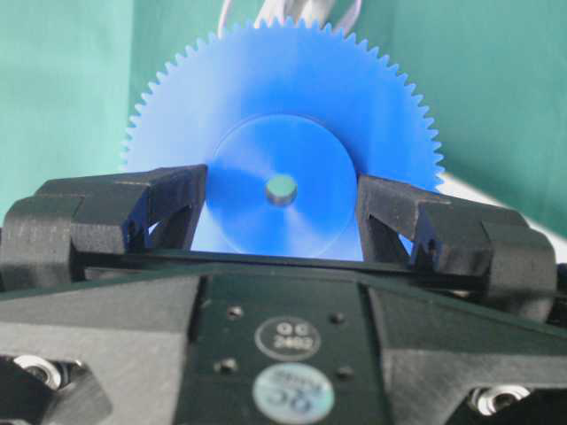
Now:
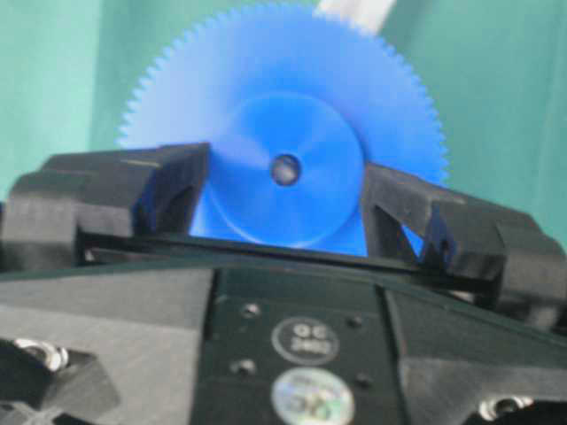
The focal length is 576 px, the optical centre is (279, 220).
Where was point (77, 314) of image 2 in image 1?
moved
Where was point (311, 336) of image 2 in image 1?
moved
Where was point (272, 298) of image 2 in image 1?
moved
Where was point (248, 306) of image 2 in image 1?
moved
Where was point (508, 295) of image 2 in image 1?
moved
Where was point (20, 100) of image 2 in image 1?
out of view
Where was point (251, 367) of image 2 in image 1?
moved
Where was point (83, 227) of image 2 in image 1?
moved
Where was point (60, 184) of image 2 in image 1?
moved
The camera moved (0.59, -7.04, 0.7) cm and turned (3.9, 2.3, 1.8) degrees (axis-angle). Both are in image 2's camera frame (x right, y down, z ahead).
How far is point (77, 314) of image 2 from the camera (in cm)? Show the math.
In image 1: it moved, so can't triangulate
Depth by eye ≈ 8.7 cm
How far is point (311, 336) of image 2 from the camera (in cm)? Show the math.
In image 1: it moved, so can't triangulate
Depth by eye ≈ 8.4 cm
